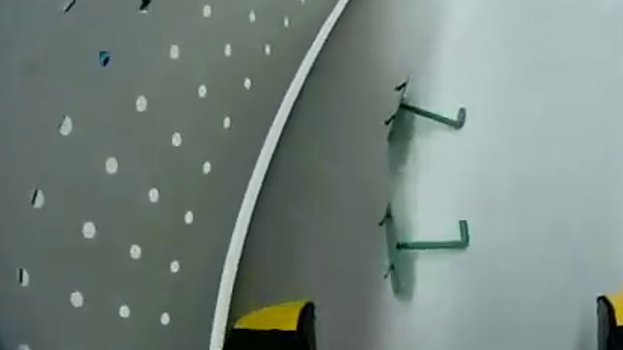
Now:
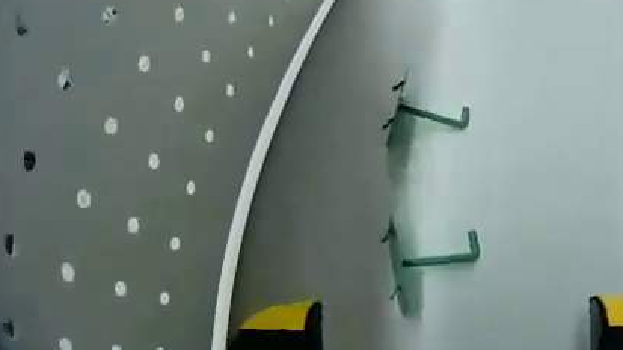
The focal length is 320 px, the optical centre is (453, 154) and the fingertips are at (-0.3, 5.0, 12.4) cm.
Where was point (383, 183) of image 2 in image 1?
[383, 174]
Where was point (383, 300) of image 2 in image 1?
[377, 280]
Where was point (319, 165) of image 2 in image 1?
[324, 155]
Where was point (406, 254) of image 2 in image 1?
[401, 238]
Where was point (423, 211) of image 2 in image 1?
[418, 203]
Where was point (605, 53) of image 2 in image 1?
[600, 63]
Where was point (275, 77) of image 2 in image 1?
[287, 74]
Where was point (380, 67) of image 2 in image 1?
[385, 68]
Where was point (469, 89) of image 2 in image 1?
[469, 92]
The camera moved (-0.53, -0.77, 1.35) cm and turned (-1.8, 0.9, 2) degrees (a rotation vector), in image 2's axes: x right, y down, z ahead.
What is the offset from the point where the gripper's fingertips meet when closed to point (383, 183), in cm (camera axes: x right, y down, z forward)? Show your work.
Same point in image 1: (383, 174)
Lens distortion: small
With the camera's turn undone = (383, 174) rotated by (1.8, -0.9, -2) degrees = (378, 167)
Shift in y = 167 - 183 = -16 px
Pixels from centre = 167 - 154 = 13 px
Depth = (focal length · move down - pixels from centre · move ahead) / shift = (320 · (-0.77) - 13 · 1.35) / (-16) = (-246.4 - 17.55) / (-16) = -263.95 / (-16) = 16.5 cm
Right of the camera = (x - centre x) · depth / focal length = (383 - 453) · 16.5 / 320 = -3.6 cm
Down from the camera = (y - centre y) · depth / focal length = (183 - 154) · 16.5 / 320 = 1.5 cm
From the fingertips = (right, down, depth) - fingertips = (-3.6, 1.5, 16.5) - (-0.3, 5.0, 12.4) = (-3.3, -3.5, 4.1) cm
Is that point where the fingertips would close? no
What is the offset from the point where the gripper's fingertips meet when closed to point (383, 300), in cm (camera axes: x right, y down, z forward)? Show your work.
Same point in image 1: (377, 280)
Lens distortion: too large to triangulate
Estimated depth ≈ 13.7 cm
Right of the camera ≈ -3.3 cm
Down from the camera ≈ 6.9 cm
From the fingertips = (right, down, depth) - fingertips = (-3.3, 6.9, 13.7) - (-0.3, 5.0, 12.4) = (-3.0, 1.9, 1.3) cm
Is that point where the fingertips would close? no
